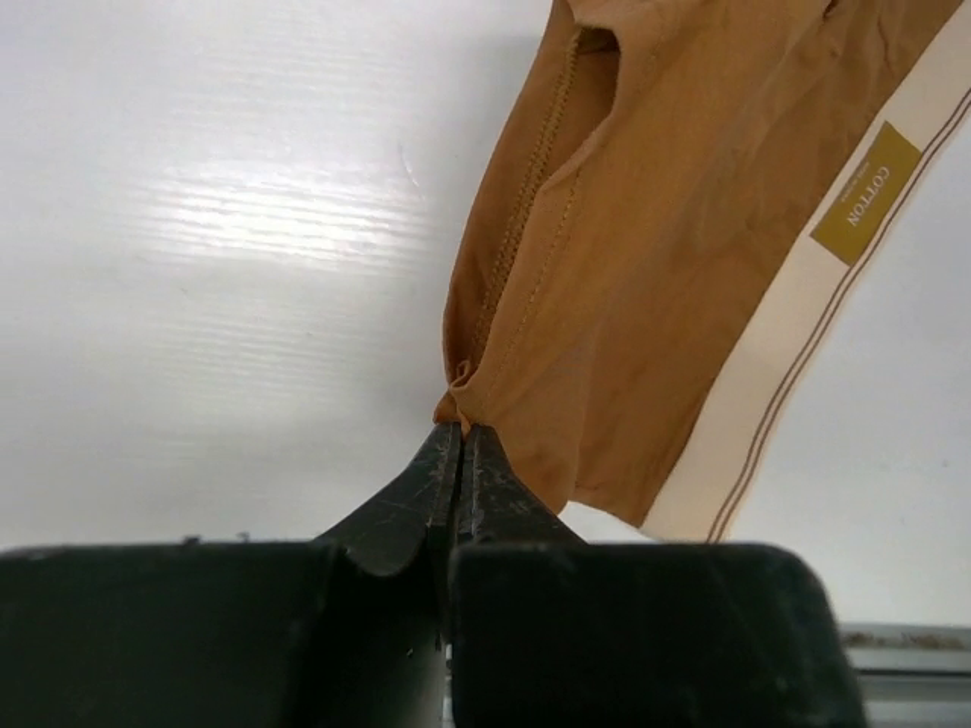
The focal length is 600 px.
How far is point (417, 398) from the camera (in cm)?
24.3
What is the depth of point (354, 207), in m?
0.23
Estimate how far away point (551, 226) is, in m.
0.15
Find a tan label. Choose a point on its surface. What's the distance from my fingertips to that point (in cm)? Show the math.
Where the fingertips would meet: pixel (466, 437), depth ≈ 14.9 cm
Tan label: pixel (865, 194), depth ≈ 24.6 cm
Ahead = object depth - fingertip depth = 24.6 - 14.9 = 9.7 cm
Right of the fingertips ≈ 16.3 cm
Down from the fingertips ≈ -9.1 cm
Straight-line distance = √(ahead² + right² + down²) = √(9.7² + 16.3² + (-9.1)²) = 21.0 cm
